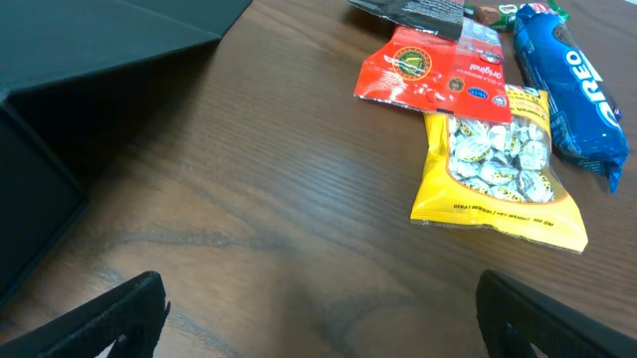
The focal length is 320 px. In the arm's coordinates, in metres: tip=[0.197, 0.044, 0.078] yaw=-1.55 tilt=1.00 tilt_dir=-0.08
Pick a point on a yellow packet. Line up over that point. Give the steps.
Yellow packet: at (492, 187)
Where the gripper would land: (289, 333)
Error right in the image ≈ 0.119 m
Error up in the image ≈ 0.081 m
Image right, in the arm's axes = (cos(yaw), sin(yaw)) = (cos(-1.55), sin(-1.55)) = (0.021, -1.000)
Image up, in the arm's axes = (-sin(yaw), cos(yaw)) = (1.000, 0.021)
Move = error right * image right + error up * image up = 0.119 * (0.021, -1.000) + 0.081 * (1.000, 0.021) = (0.083, -0.117) m
Goal = tip + move = (0.197, 0.044) + (0.083, -0.117) = (0.280, -0.073) m
Length of the move = sqrt(0.083^2 + (-0.117)^2) = 0.143 m
Lined up before moving (within 0.02 m)? 0.143 >= 0.02, so no
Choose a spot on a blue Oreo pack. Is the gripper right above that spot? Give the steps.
Blue Oreo pack: at (558, 71)
Where the gripper would land: (289, 333)
Error right in the image ≈ 0.219 m
Error up in the image ≈ 0.206 m
Image right, in the arm's axes = (cos(yaw), sin(yaw)) = (cos(-1.55), sin(-1.55)) = (0.021, -1.000)
Image up, in the arm's axes = (-sin(yaw), cos(yaw)) = (1.000, 0.021)
Move = error right * image right + error up * image up = 0.219 * (0.021, -1.000) + 0.206 * (1.000, 0.021) = (0.211, -0.215) m
Goal = tip + move = (0.197, 0.044) + (0.211, -0.215) = (0.408, -0.171) m
Length of the move = sqrt(0.211^2 + (-0.215)^2) = 0.301 m
Lined up (within 0.02 m)? 0.301 >= 0.02, so no
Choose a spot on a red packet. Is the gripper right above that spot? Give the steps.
Red packet: at (430, 74)
Where the gripper would land: (289, 333)
Error right in the image ≈ 0.093 m
Error up in the image ≈ 0.172 m
Image right, in the arm's axes = (cos(yaw), sin(yaw)) = (cos(-1.55), sin(-1.55)) = (0.021, -1.000)
Image up, in the arm's axes = (-sin(yaw), cos(yaw)) = (1.000, 0.021)
Move = error right * image right + error up * image up = 0.093 * (0.021, -1.000) + 0.172 * (1.000, 0.021) = (0.174, -0.089) m
Goal = tip + move = (0.197, 0.044) + (0.174, -0.089) = (0.371, -0.045) m
Length of the move = sqrt(0.174^2 + (-0.089)^2) = 0.195 m
Lined up (within 0.02 m)? 0.195 >= 0.02, so no
